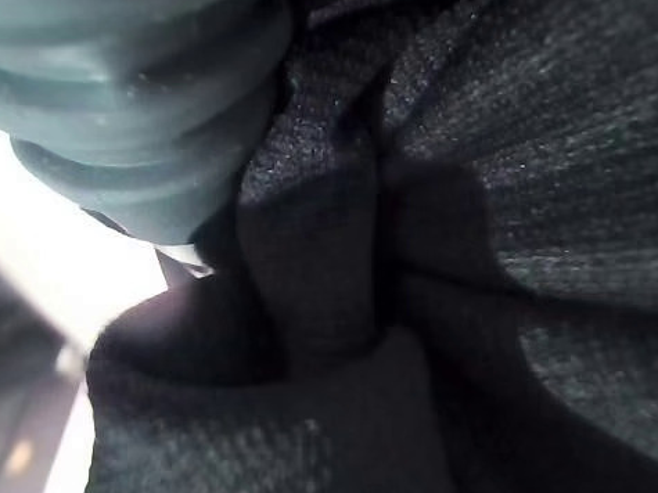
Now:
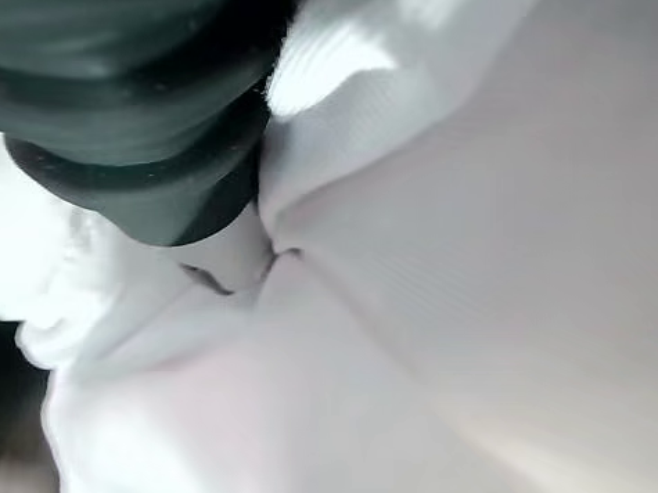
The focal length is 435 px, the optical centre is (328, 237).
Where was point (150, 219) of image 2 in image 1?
moved
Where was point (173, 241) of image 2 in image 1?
moved
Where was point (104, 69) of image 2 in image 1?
on the gripper
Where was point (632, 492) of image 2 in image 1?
out of view
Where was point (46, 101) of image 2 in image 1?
on the gripper
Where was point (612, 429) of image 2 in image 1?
out of view
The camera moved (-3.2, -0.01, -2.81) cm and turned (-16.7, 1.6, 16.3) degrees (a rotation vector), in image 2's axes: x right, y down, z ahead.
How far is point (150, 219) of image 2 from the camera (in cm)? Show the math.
In image 1: it moved, so can't triangulate
Depth ≈ 6.7 cm
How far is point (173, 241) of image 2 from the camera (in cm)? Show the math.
In image 1: it moved, so can't triangulate
Depth ≈ 7.4 cm
